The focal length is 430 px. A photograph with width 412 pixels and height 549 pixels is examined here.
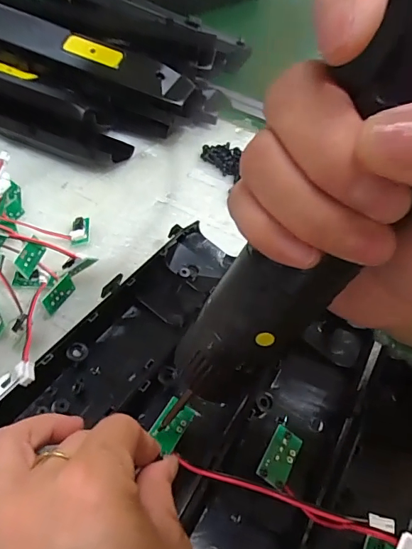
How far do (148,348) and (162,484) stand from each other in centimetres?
9.5

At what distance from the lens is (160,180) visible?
0.41 meters

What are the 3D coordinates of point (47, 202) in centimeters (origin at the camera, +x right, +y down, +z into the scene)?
(-13.7, -6.2, 36.5)

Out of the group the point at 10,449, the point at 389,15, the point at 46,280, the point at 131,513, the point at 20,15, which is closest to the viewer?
the point at 389,15

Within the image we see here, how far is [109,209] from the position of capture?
0.37 meters

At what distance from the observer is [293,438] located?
0.23 metres

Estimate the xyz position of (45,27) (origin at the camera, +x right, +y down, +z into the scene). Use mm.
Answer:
(-164, -252, 430)

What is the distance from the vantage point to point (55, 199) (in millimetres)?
368

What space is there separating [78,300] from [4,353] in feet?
0.19

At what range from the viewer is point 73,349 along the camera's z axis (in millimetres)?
256

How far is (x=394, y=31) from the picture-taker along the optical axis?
0.10 meters

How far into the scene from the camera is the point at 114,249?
0.34 m

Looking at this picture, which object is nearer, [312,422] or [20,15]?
[312,422]

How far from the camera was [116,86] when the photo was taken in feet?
1.37

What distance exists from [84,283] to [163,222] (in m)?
0.09

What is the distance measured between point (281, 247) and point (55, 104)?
0.35m

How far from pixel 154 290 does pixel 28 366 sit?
0.363 feet

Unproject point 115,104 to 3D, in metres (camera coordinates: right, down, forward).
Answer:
(-0.091, -0.170, 0.427)

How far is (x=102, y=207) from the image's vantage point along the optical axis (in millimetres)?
368

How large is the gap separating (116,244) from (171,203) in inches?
2.89

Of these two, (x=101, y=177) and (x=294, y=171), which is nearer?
(x=294, y=171)

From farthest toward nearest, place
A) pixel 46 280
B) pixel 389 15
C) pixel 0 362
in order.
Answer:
pixel 46 280 → pixel 0 362 → pixel 389 15

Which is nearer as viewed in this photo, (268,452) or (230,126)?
(268,452)
